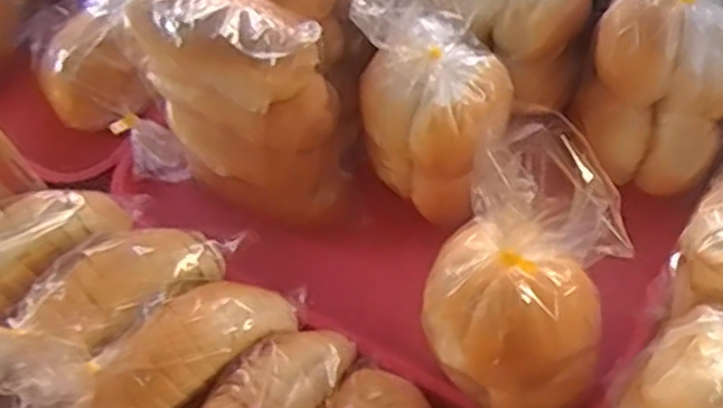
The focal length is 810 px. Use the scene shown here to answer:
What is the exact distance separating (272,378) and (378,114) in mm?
180

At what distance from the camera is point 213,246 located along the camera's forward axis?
1.916 ft

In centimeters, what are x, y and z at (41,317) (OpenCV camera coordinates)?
(-19.3, 7.2, 54.0)

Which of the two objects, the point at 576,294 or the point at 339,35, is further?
the point at 339,35

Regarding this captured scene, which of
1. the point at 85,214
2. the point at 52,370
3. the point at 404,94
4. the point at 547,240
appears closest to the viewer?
the point at 547,240

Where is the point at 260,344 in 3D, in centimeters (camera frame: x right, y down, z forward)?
(-6.1, 8.8, 51.9)

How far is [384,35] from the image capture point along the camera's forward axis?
0.473 m

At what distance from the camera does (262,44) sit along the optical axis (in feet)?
1.616

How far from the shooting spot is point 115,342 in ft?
1.719

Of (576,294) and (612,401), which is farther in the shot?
(612,401)

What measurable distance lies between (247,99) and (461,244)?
0.168 meters

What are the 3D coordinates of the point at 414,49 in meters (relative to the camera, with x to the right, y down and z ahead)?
(0.034, -0.094, 0.509)

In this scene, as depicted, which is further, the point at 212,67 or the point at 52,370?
the point at 212,67

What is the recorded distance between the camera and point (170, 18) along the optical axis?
0.530 meters

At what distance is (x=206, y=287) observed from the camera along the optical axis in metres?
0.542

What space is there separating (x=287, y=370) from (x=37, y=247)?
190 millimetres

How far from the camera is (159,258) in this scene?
56.2cm

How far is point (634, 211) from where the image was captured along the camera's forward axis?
568mm

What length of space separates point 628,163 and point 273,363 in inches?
10.80

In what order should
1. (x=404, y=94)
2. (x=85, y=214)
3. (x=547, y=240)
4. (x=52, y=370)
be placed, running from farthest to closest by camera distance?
(x=85, y=214)
(x=404, y=94)
(x=52, y=370)
(x=547, y=240)

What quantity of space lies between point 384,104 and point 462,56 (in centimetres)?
5.9

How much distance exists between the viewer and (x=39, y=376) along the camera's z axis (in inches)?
18.53

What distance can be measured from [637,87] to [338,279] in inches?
10.11
